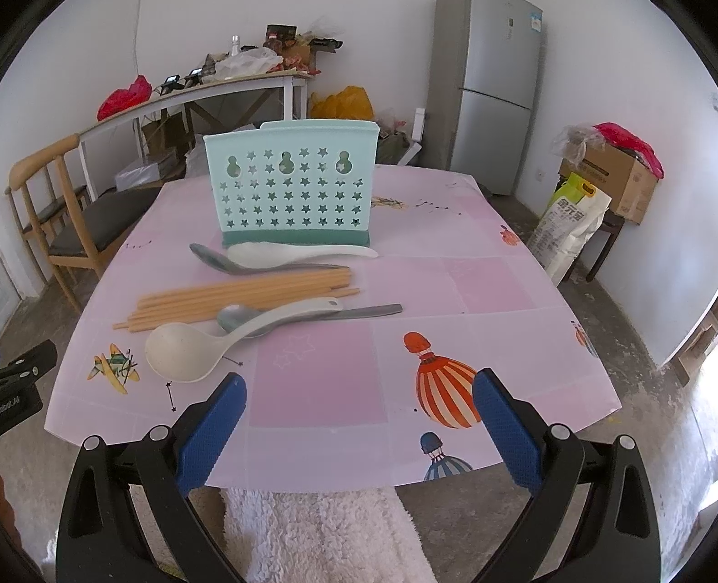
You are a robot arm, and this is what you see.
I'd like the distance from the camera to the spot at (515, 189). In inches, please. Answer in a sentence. The camera sees the spot at (515, 189) at a depth of 73.3 inches.
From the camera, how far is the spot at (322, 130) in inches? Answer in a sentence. From the lens, the spot at (322, 130) is about 9.2 inches away.
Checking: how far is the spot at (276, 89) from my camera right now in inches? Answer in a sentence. The depth of the spot at (276, 89) is 55.9 inches.
